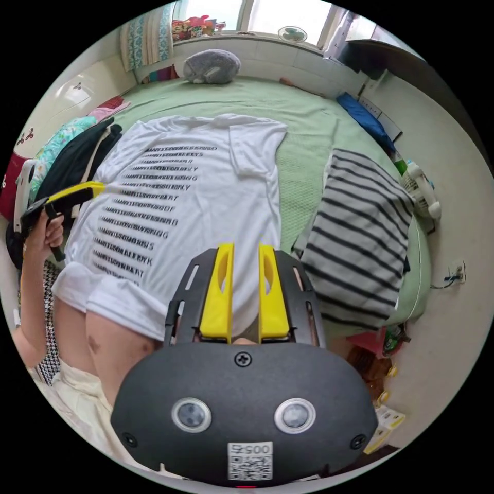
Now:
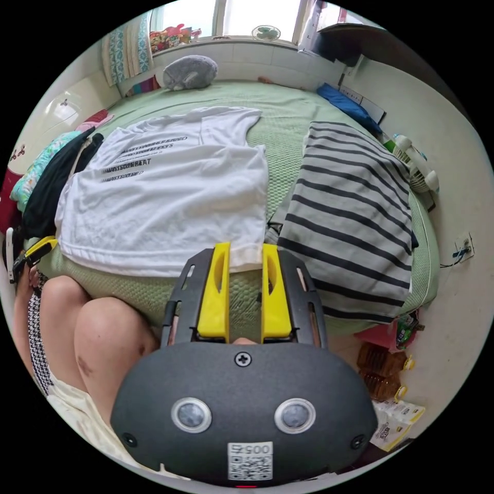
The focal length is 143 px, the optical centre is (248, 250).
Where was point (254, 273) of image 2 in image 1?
hidden
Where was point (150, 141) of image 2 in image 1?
[176, 143]
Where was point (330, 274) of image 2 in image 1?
[333, 291]
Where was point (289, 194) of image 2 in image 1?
[310, 223]
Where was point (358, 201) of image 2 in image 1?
[364, 235]
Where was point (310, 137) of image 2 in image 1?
[332, 166]
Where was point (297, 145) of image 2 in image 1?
[318, 171]
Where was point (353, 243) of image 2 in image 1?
[354, 269]
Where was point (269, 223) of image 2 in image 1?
[293, 248]
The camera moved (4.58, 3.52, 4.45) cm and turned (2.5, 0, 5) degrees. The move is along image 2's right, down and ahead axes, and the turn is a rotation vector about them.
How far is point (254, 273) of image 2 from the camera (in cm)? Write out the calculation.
Same point in image 1: hidden, so can't triangulate
Depth by eye: about 16.7 cm
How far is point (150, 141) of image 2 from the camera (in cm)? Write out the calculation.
Same point in image 1: (176, 143)
Lens distortion: too large to triangulate
Depth by eye: about 25.1 cm
